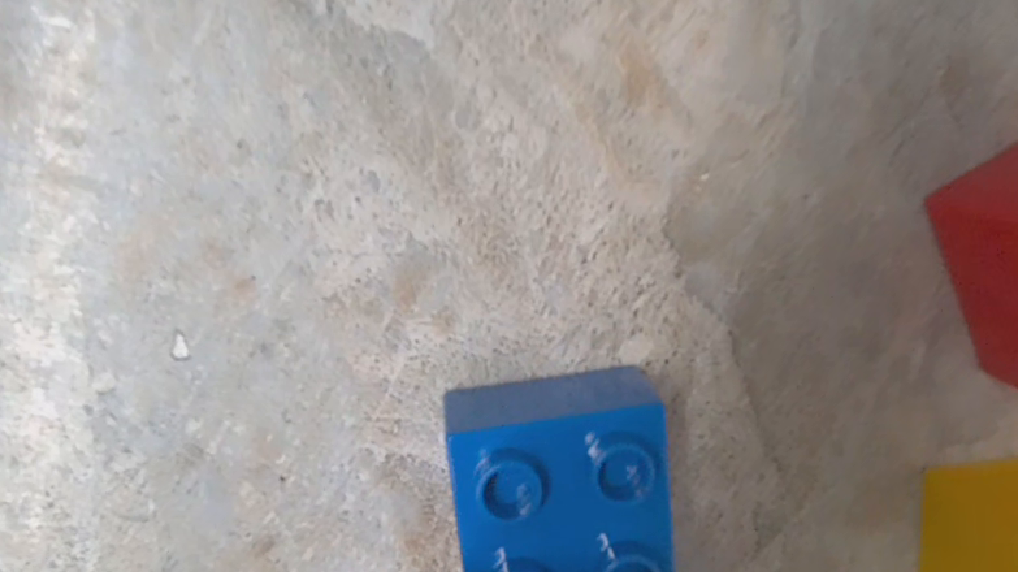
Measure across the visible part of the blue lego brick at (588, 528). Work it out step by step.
Physical span ≈ 3.1 cm
Edges: (459, 539), (673, 522)
Apparent span = sqrt((673 - 459)^2 + (539 - 522)^2) = 215 px
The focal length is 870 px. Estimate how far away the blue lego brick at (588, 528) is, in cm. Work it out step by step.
Distance = focal length * physical span / apparent span = 870 * 3.1 / 215 = 12.5 cm
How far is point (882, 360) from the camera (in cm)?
14.8
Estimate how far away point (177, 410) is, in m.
0.14
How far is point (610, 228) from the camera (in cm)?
13.7
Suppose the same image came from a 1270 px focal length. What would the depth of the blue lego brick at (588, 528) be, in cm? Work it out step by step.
Distance = focal length * physical span / apparent span = 1270 * 3.1 / 215 = 18.3 cm
